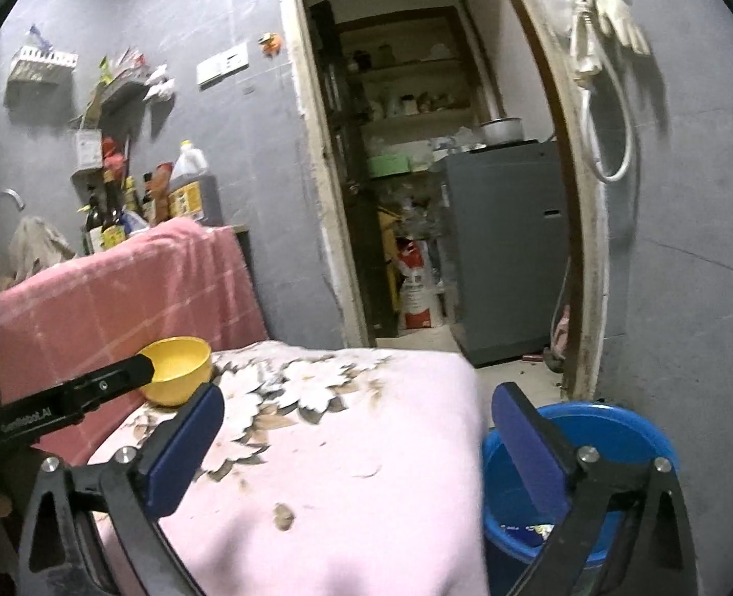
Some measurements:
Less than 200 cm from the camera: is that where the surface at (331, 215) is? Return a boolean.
true
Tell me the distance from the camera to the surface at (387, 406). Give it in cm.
31.7 cm
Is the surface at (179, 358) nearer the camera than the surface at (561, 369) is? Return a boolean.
true
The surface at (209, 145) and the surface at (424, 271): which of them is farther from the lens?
the surface at (424, 271)
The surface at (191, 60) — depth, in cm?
64.7 cm
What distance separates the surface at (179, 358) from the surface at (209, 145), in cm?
61.4 cm
